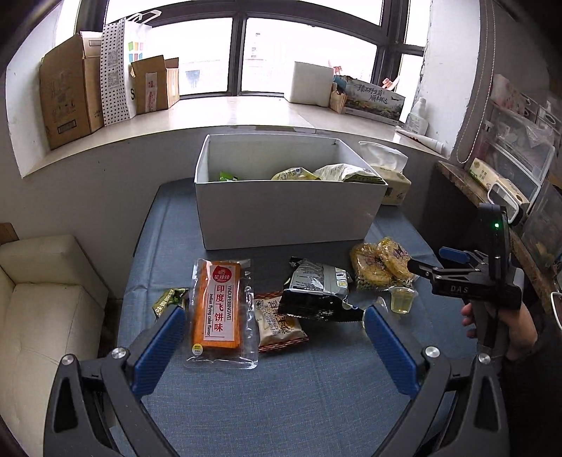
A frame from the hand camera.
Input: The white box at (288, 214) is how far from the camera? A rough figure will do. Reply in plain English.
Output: I'd estimate 309 mm.
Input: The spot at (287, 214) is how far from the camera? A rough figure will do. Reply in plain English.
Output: I'd estimate 309 mm.
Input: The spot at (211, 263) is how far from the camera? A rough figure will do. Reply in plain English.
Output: I'd estimate 298 mm.
